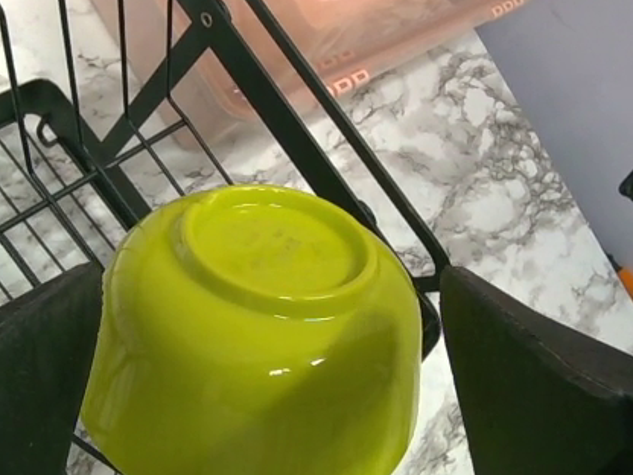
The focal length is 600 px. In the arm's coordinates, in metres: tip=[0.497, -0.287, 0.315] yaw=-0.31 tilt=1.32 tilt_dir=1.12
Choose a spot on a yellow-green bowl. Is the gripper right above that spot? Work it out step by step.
Yellow-green bowl: pixel (256, 372)
Spot straight below the gripper: (266, 281)
Error right in the picture ≈ -0.002 m
Error up in the picture ≈ -0.023 m
Picture right, in the arm's axes = (cos(yaw), sin(yaw)) = (cos(-0.31), sin(-0.31)) = (0.952, -0.305)
Picture up, in the arm's axes = (-sin(yaw), cos(yaw)) = (0.305, 0.952)
Move = error right × picture right + error up × picture up = -0.002 × (0.952, -0.305) + (-0.023) × (0.305, 0.952) = (-0.009, -0.021) m
Target = tip + move = (0.497, -0.287) + (-0.009, -0.021) = (0.488, -0.308) m
Length of the move = √((-0.009)² + (-0.021)²) = 0.023 m
Lined up (within 0.02 m)? 0.023 ≥ 0.02, so no
